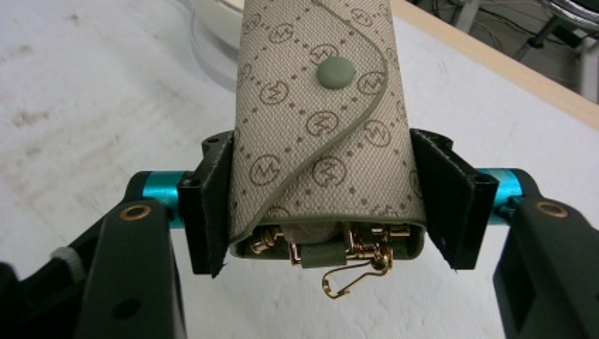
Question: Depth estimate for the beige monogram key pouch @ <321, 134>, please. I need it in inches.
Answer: roughly 4 in

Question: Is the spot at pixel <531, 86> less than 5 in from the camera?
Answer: no

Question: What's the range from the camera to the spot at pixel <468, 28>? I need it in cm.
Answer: roughly 141 cm

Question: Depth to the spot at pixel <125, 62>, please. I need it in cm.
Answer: roughly 25 cm

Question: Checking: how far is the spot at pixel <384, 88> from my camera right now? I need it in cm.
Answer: roughly 10 cm

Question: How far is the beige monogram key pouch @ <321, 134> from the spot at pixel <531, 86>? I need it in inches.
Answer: roughly 14 in

